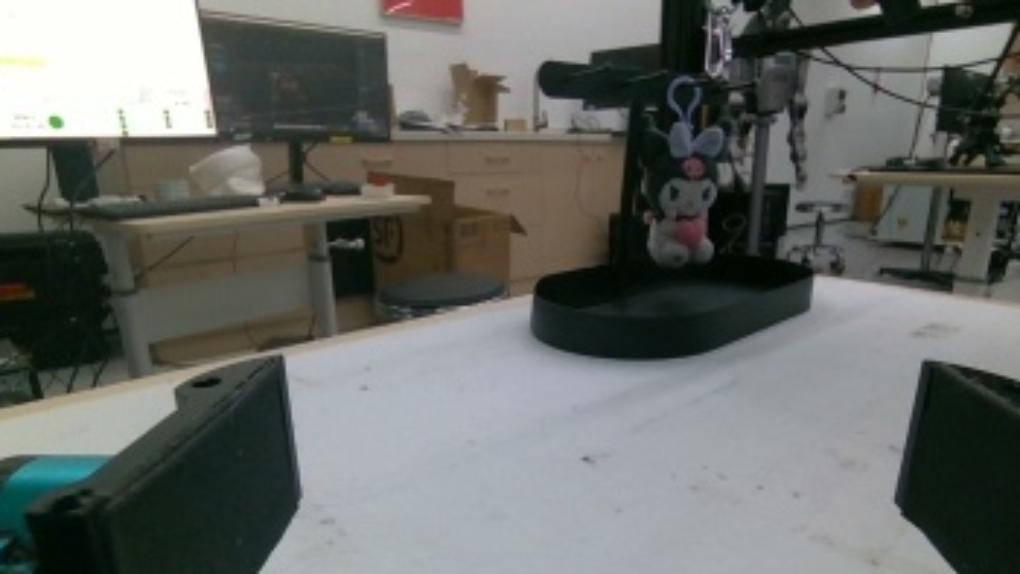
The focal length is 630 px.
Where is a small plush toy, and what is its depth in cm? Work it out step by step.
Position in the image: (677, 155)
Endpoints: (644, 169), (716, 178)
Apparent span = sqrt((716 - 644)^2 + (178 - 169)^2) = 73 px
Physical span ≈ 6.1 cm
Depth = focal length * physical span / apparent span = 630 * 6.1 / 73 = 52.6 cm
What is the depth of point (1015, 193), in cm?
174.5
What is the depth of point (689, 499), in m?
0.256
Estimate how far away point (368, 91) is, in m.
1.981
